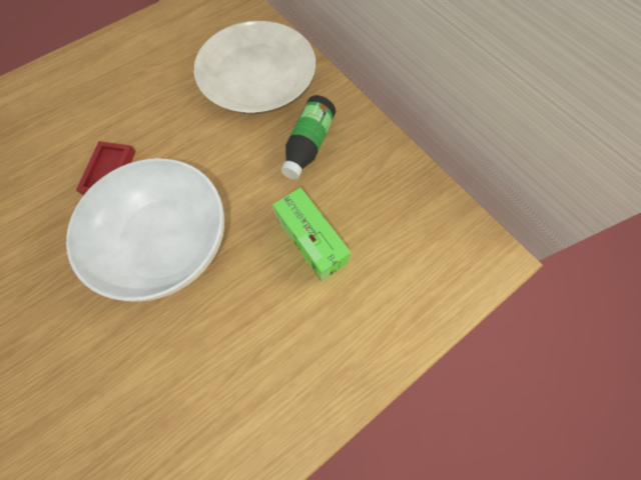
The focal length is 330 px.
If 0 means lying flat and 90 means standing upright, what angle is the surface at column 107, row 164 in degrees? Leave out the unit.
0

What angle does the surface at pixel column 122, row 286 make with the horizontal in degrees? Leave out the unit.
43

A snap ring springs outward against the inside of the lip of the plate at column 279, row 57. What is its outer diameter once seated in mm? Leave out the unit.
216

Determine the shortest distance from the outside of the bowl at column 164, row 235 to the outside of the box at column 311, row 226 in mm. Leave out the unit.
70

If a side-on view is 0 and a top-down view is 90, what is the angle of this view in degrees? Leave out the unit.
70

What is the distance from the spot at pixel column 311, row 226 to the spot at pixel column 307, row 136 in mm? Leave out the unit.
155

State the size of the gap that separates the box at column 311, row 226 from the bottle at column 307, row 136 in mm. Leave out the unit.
35

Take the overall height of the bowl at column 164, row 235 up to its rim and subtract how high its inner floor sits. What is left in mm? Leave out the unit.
51

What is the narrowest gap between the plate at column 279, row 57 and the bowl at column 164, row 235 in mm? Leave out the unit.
136

